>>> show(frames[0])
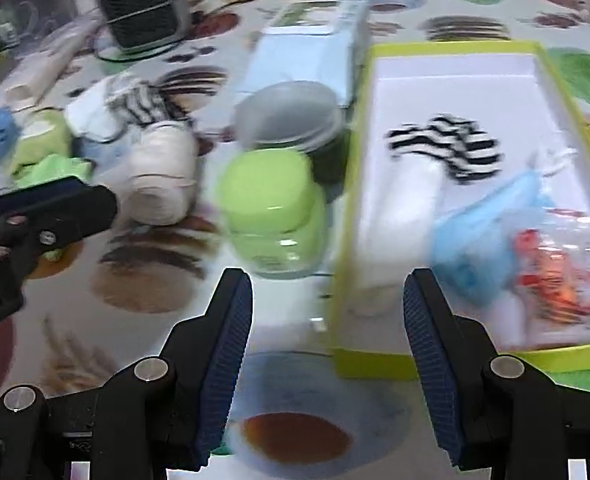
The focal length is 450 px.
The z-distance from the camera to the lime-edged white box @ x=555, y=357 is 6.6 inches.
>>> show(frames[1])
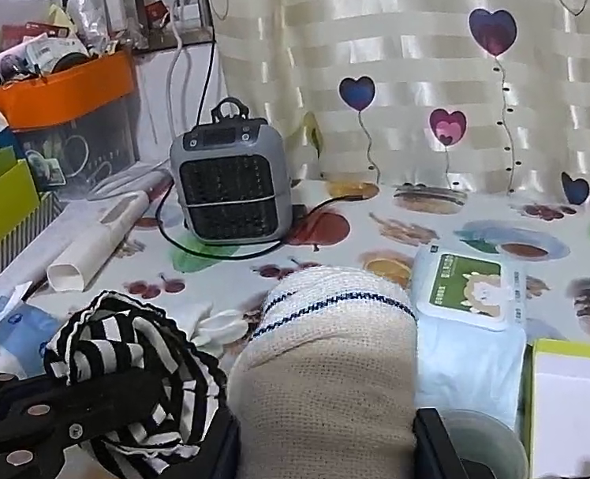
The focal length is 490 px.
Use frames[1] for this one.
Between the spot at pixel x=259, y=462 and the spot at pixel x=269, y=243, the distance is 17.4 inches.
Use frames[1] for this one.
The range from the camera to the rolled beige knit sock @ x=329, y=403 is 3.9 inches.
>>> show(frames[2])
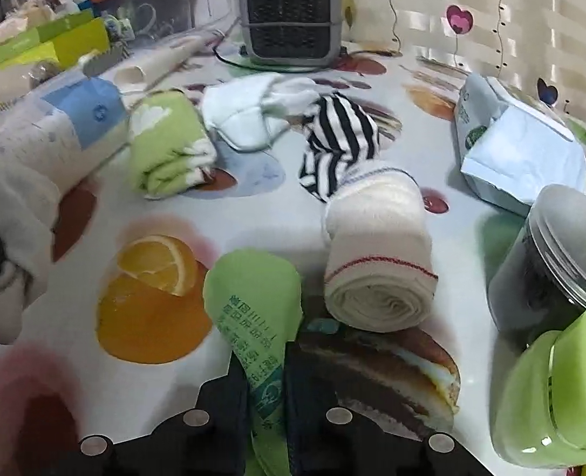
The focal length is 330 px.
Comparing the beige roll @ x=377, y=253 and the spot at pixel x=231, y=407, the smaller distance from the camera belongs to the spot at pixel x=231, y=407.
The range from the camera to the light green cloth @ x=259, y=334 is 4.0 inches.
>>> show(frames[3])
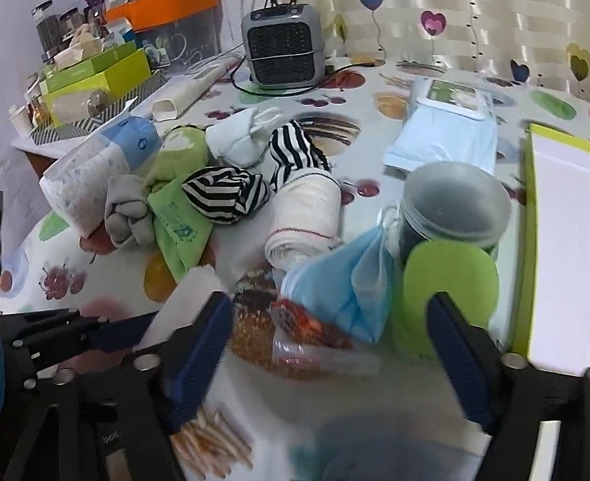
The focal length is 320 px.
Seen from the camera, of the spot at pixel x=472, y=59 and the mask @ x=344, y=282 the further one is the spot at pixel x=472, y=59.
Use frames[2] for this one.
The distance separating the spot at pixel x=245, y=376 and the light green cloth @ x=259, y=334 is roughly 0.6 inches.
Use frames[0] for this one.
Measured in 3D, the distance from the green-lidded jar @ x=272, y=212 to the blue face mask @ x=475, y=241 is 4.0 inches.
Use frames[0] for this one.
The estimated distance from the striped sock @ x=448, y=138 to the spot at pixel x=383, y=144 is 2.9 inches.
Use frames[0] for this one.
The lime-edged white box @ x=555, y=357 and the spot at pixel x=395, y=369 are 2.8 inches apart.
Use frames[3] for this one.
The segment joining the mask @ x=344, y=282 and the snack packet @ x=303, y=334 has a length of 1.3 inches.
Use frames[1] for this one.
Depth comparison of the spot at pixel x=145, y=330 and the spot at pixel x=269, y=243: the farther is the spot at pixel x=269, y=243.
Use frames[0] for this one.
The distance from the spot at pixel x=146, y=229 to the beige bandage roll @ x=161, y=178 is 1.9 inches.
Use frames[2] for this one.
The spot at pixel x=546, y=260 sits 4.1 inches from the camera.
